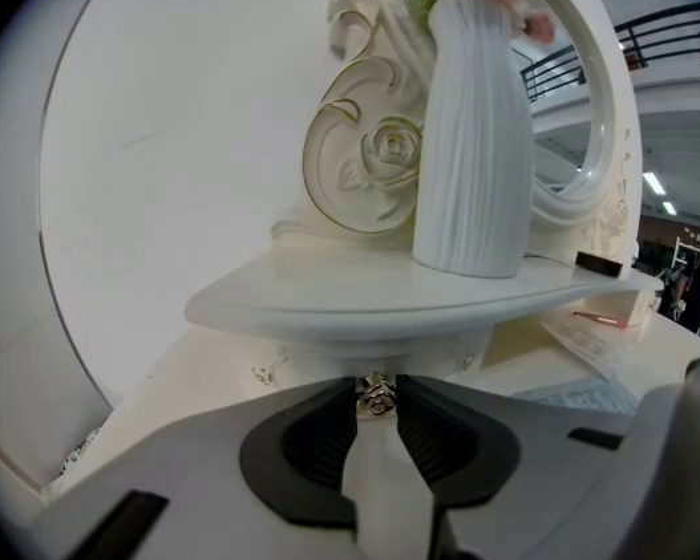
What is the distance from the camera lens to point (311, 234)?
0.190 m

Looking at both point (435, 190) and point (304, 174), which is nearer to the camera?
point (435, 190)

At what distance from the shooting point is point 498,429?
0.042 metres

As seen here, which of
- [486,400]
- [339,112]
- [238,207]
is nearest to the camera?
[486,400]

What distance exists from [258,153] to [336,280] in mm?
159

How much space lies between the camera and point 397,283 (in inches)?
4.31

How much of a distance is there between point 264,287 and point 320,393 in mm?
63

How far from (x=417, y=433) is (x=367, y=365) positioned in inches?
1.68

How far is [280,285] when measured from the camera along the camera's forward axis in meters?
0.111

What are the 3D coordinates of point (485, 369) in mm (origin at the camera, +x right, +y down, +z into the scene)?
(119, 81, 145)

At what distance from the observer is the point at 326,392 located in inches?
3.31

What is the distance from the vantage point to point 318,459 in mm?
62

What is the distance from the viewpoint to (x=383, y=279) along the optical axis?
12.1cm

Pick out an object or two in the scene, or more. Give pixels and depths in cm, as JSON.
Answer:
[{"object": "small metal drawer knob", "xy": [375, 400], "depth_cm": 9.8}]

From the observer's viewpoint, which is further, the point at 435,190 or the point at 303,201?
the point at 303,201

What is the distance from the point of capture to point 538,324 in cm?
20.0

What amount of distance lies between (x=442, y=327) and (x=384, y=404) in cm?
5.7

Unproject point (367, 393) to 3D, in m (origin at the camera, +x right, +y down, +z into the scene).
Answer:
(0.008, 0.061, 0.099)
